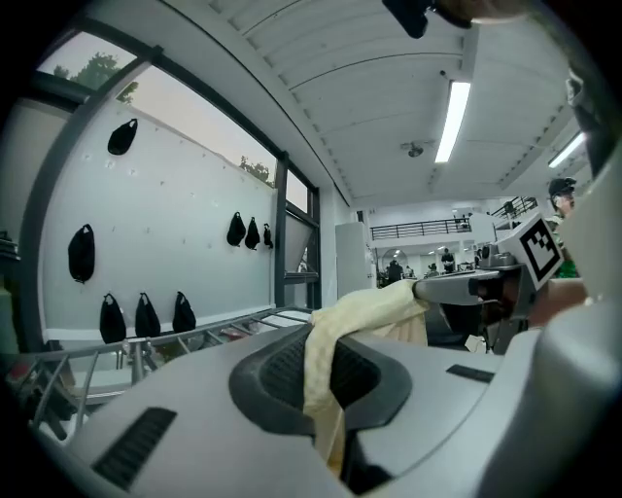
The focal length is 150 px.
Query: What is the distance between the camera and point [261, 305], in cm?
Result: 124 centimeters
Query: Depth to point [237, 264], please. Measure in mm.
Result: 1060 millimeters
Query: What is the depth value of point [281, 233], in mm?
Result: 1431 millimeters
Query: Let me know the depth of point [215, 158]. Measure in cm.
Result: 89 centimeters
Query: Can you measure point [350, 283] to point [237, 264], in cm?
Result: 144 centimeters
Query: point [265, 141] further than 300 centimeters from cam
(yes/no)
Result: No
